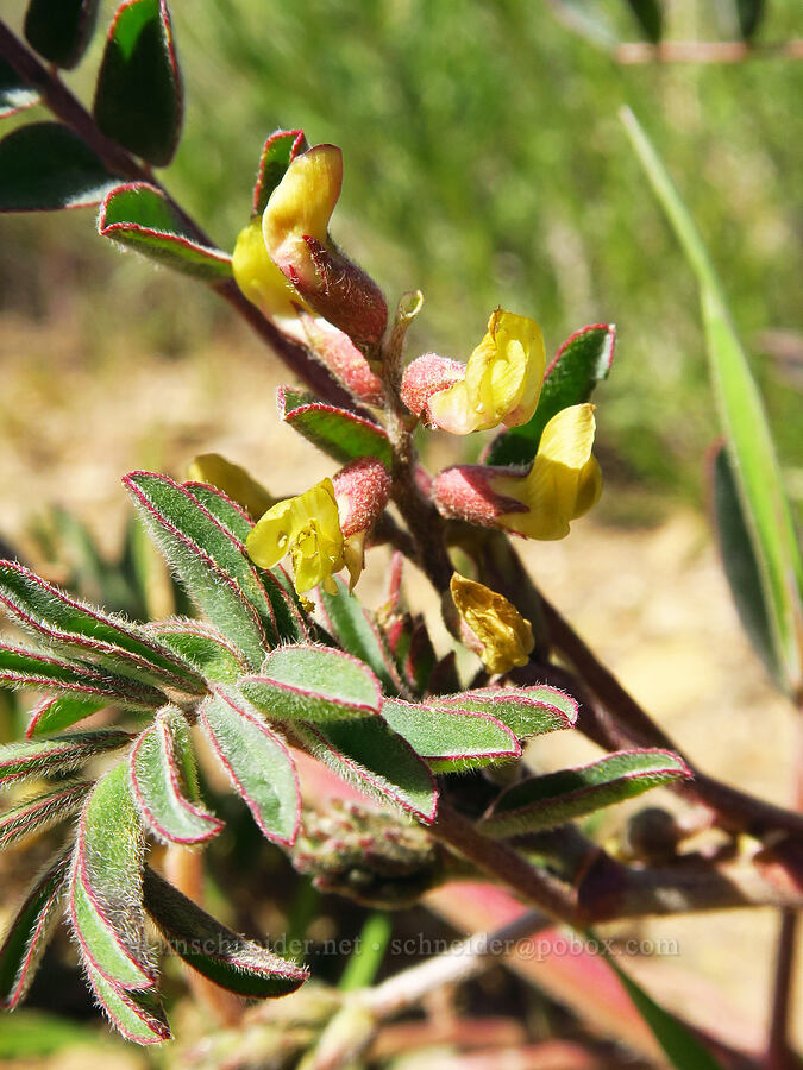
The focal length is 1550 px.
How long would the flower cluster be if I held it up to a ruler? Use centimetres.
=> 2.7 centimeters end to end.
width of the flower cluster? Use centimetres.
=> Close to 1.7 centimeters.
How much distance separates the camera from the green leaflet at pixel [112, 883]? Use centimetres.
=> 7.0 centimeters from the camera.
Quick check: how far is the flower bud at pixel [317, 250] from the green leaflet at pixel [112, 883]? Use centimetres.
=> Straight line: 3.1 centimeters.
